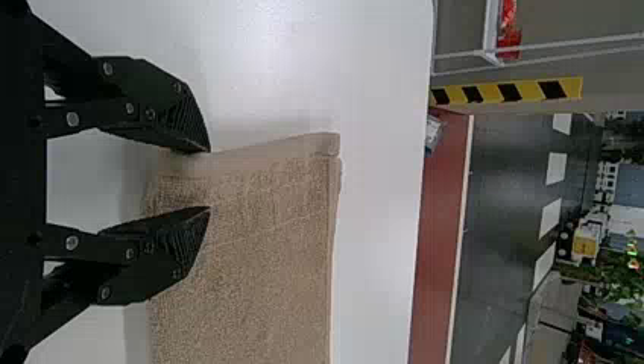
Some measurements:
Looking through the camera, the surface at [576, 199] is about 8.60 m away.
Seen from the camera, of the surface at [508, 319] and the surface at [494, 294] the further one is the surface at [508, 319].
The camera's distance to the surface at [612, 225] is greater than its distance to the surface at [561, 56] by 9.78 m.
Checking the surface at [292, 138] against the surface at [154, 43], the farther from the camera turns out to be the surface at [292, 138].
